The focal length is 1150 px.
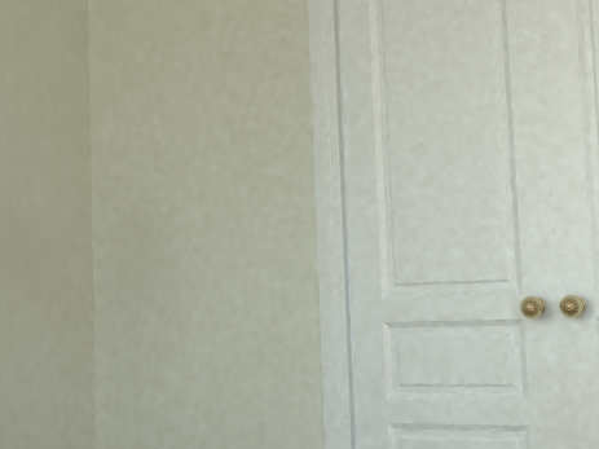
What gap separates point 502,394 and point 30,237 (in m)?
1.71

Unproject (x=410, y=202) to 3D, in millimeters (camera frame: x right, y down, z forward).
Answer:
(365, -73, 3755)

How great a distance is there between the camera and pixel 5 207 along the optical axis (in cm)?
396

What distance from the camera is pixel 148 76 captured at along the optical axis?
4.26 metres

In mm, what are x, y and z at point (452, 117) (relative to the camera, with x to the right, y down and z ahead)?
(495, -348, 3693)

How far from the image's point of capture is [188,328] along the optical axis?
163 inches

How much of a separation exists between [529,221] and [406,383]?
667 millimetres

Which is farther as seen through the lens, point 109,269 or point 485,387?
point 109,269

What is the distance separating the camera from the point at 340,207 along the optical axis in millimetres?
3845

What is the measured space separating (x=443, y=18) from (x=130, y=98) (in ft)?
4.14

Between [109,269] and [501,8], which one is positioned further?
[109,269]

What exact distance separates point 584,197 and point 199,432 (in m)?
1.59

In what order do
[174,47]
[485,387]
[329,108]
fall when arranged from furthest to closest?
[174,47], [329,108], [485,387]

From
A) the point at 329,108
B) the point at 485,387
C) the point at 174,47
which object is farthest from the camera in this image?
the point at 174,47

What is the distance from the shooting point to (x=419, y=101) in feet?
12.3

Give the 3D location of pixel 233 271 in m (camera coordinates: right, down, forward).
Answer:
(-0.23, 0.16, 4.06)

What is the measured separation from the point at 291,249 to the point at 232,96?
0.59 metres

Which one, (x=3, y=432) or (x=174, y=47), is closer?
(x=3, y=432)

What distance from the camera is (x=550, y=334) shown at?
11.5ft

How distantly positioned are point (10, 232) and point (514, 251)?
5.59 ft

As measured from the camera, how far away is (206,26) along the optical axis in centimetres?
414

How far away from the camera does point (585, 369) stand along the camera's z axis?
11.4 ft

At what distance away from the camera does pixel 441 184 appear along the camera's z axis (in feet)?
12.2
